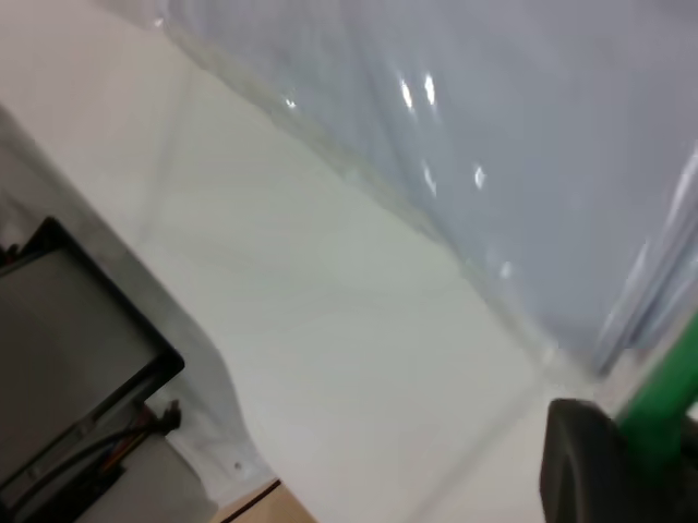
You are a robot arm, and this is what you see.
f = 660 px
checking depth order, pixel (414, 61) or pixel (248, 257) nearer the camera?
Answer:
pixel (414, 61)
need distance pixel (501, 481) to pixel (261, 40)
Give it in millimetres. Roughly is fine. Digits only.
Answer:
174
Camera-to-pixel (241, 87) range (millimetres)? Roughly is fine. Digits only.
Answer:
216
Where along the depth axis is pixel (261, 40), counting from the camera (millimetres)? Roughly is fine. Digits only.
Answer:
206
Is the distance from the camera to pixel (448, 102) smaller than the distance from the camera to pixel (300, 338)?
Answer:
yes
